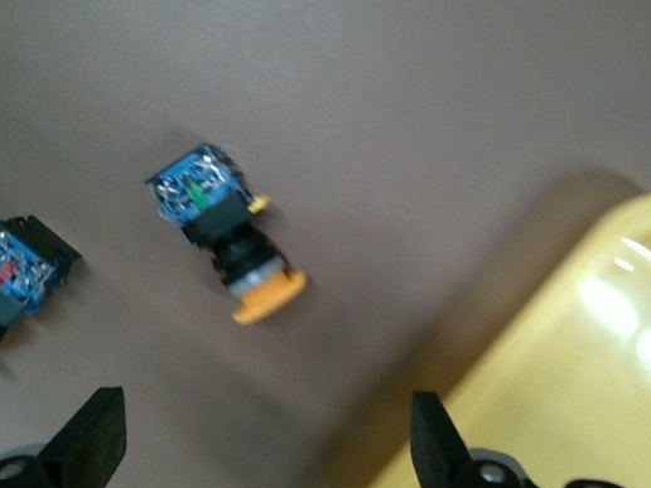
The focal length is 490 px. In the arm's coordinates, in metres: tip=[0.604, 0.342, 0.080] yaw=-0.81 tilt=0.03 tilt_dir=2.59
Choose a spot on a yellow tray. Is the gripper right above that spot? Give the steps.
Yellow tray: at (588, 389)
Going straight down, the gripper lands at: (286, 319)
Offset right in the image: about 0.156 m
Offset up in the image: about -0.038 m
Image right, in the arm's axes = (cos(yaw), sin(yaw)) = (cos(-0.81), sin(-0.81)) = (0.689, -0.724)
Image up, in the arm's axes = (-sin(yaw), cos(yaw)) = (0.724, 0.689)
Move = offset right * image right + offset up * image up = 0.156 * (0.689, -0.724) + (-0.038) * (0.724, 0.689) = (0.080, -0.139) m
Target = tip + move = (0.604, 0.342) + (0.080, -0.139) = (0.684, 0.203) m
Distance to move = sqrt(0.080^2 + (-0.139)^2) = 0.160 m
Lined up (within 0.02 m)? 0.160 >= 0.02, so no
